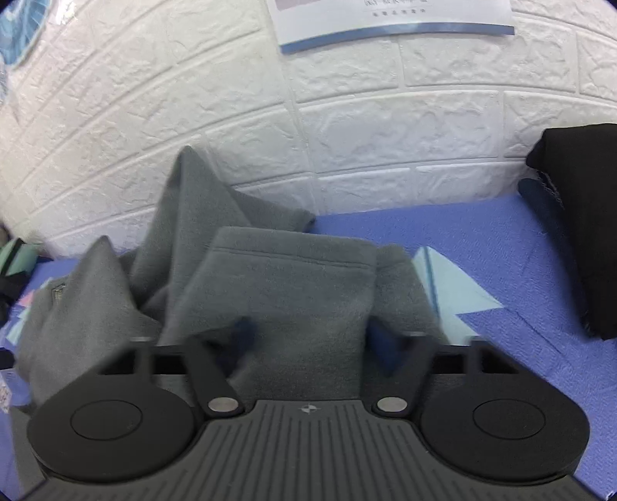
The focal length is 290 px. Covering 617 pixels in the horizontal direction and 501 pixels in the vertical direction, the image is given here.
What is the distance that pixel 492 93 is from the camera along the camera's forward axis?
0.174 meters

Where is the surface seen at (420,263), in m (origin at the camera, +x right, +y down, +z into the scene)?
(0.069, 0.005, 0.179)

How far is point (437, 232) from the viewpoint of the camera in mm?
196

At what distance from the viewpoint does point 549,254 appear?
14.4 cm

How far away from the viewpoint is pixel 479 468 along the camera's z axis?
3.4cm

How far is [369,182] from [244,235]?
0.144 m

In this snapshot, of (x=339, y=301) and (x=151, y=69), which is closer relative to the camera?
(x=339, y=301)

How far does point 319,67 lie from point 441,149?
0.403 ft

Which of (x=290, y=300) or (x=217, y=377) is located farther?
(x=290, y=300)

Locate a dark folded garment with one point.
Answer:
(579, 216)

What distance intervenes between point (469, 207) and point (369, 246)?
119 millimetres

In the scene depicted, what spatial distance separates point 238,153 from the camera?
0.261 m

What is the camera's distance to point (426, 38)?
0.160m

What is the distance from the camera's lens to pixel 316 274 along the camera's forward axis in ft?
0.461

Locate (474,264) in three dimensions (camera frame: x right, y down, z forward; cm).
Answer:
(10.2, 0.5, 16.3)

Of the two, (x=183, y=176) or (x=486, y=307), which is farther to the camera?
(x=183, y=176)

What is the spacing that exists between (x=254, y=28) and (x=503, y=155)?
0.785ft

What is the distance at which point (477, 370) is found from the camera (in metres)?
0.065
